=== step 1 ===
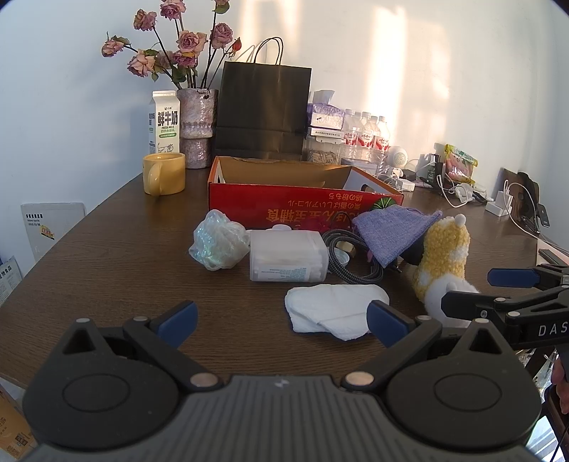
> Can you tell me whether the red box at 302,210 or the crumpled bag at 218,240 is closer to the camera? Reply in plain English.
Between the red box at 302,210 and the crumpled bag at 218,240, the one more in the foreground is the crumpled bag.
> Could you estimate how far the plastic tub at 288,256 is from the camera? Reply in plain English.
Seen from the camera, the plastic tub at 288,256 lies at a depth of 0.279 m.
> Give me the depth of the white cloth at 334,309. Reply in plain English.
The depth of the white cloth at 334,309 is 0.244 m.
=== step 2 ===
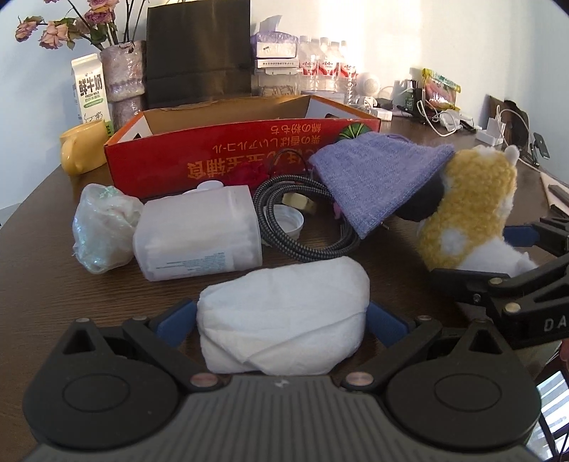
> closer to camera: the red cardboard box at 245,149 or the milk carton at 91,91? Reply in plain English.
Between the red cardboard box at 245,149 and the milk carton at 91,91, the one that comes first in depth is the red cardboard box.
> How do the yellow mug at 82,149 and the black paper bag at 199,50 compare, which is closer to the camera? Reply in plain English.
Measured from the camera, the closer of the yellow mug at 82,149 and the black paper bag at 199,50 is the yellow mug.
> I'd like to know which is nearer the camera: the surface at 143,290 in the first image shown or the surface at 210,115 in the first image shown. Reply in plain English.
Comparing the surface at 143,290 in the first image shown and the surface at 210,115 in the first image shown, the smaller distance from the camera belongs to the surface at 143,290 in the first image shown.
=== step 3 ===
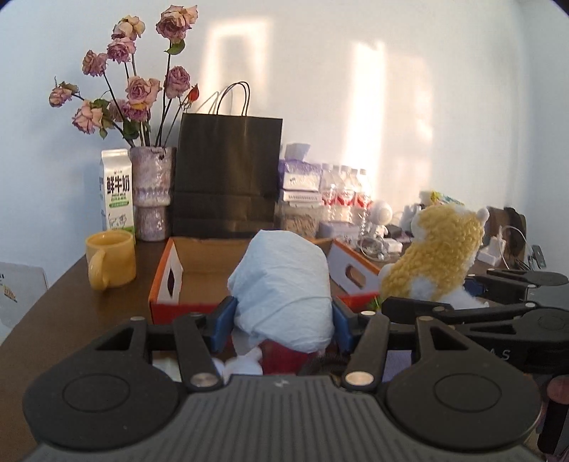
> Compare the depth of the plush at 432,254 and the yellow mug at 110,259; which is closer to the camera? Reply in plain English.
In the comparison between the plush at 432,254 and the yellow mug at 110,259, the closer to the camera is the plush.
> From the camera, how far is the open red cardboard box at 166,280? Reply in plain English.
The distance between the lens and the open red cardboard box at 166,280 is 0.347 m.
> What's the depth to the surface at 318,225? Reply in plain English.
The scene depth at the surface at 318,225 is 0.724 m.
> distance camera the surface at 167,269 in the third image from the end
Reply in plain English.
Relative to the camera, the surface at 167,269 in the third image from the end sits at a depth of 0.291 m.
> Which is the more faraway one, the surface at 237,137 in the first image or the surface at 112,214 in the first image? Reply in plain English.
Of the surface at 237,137 in the first image and the surface at 112,214 in the first image, the camera is farther from the surface at 237,137 in the first image.
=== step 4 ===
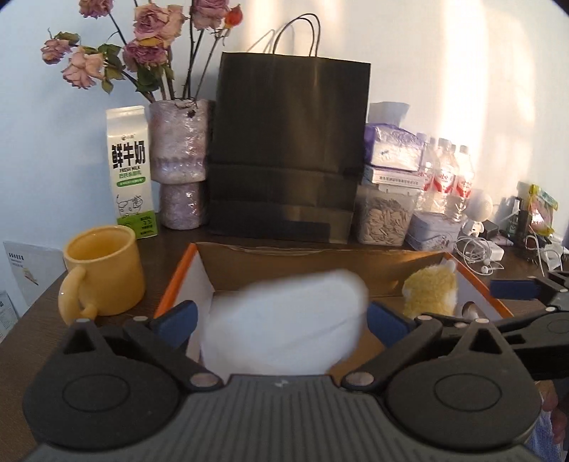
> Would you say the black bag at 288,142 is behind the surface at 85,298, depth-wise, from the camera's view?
Yep.
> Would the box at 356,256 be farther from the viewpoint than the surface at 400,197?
Nope.
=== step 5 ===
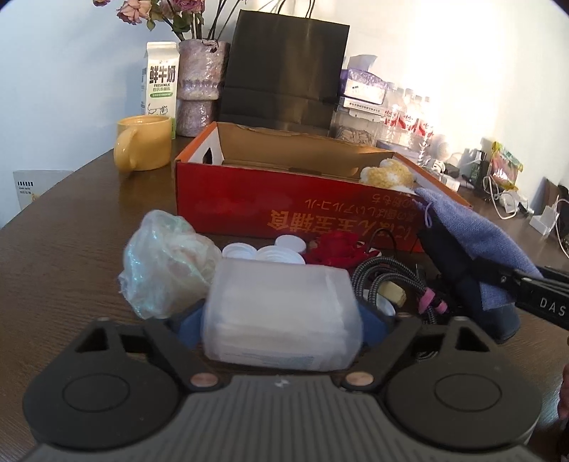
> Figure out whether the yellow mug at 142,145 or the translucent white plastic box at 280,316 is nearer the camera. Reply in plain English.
Looking at the translucent white plastic box at 280,316 and the yellow mug at 142,145, the camera sits closer to the translucent white plastic box.
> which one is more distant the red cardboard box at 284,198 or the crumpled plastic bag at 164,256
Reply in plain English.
Of the red cardboard box at 284,198 and the crumpled plastic bag at 164,256, the one with the larger depth is the red cardboard box.
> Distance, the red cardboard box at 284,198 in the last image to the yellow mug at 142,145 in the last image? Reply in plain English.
The distance of the red cardboard box at 284,198 in the last image from the yellow mug at 142,145 in the last image is about 0.258 m.
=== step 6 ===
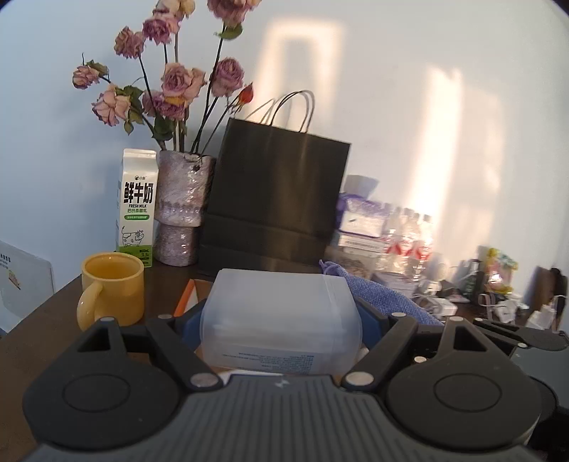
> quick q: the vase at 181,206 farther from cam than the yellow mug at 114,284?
Yep.
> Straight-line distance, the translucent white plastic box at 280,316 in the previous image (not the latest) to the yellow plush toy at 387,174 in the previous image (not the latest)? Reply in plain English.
Measured in 3D, the distance from the translucent white plastic box at 280,316 in the previous image (not the latest) to the yellow plush toy at 387,174 in the previous image (not the latest) is 0.278 m.
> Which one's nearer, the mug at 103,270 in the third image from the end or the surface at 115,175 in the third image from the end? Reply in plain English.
In the comparison between the mug at 103,270 in the third image from the end and the surface at 115,175 in the third image from the end, the closer to the camera is the mug at 103,270 in the third image from the end.
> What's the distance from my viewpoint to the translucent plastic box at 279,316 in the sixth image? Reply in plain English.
The translucent plastic box at 279,316 in the sixth image has a depth from the camera of 0.121 m.
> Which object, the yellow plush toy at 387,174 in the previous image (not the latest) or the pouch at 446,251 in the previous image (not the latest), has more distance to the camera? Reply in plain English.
Looking at the yellow plush toy at 387,174 in the previous image (not the latest) and the pouch at 446,251 in the previous image (not the latest), the one further back is the yellow plush toy.
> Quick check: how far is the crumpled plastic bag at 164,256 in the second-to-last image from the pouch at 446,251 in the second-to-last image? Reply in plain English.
The crumpled plastic bag at 164,256 in the second-to-last image and the pouch at 446,251 in the second-to-last image sit about 0.225 m from each other.
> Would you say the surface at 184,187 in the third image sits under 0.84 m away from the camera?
Yep.
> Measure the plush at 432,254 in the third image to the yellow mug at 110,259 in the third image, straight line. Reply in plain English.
In the real scene, the plush at 432,254 in the third image and the yellow mug at 110,259 in the third image are separated by 0.444 m, point to point.
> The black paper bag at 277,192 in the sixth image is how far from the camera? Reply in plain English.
Relative to the camera, the black paper bag at 277,192 in the sixth image sits at a depth of 0.521 m.
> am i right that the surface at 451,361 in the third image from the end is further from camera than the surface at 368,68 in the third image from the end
Nope.
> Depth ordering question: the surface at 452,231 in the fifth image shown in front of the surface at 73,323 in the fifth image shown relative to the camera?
Nope.
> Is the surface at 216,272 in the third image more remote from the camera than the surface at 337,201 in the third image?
Nope.
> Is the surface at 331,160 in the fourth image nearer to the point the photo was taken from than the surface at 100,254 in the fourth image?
Nope.
